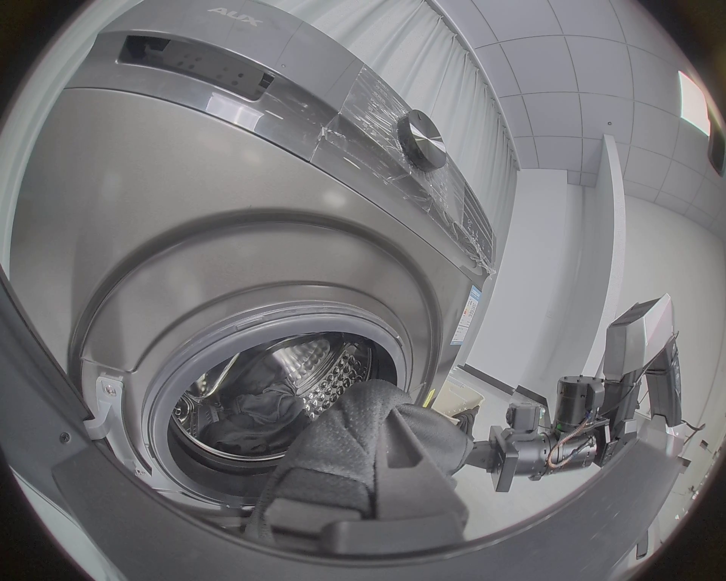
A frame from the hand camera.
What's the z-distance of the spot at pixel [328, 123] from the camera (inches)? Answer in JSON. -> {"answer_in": 4.1}
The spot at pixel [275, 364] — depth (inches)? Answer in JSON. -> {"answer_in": 18.8}
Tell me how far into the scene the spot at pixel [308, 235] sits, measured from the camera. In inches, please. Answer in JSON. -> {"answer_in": 5.3}
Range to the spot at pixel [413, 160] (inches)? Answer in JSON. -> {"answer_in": 5.7}
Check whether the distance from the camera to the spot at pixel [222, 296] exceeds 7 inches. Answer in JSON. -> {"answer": false}
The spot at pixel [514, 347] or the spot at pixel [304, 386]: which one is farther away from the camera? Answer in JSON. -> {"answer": "spot at pixel [514, 347]"}
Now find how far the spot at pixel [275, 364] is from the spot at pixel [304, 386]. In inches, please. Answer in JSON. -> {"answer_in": 4.6}
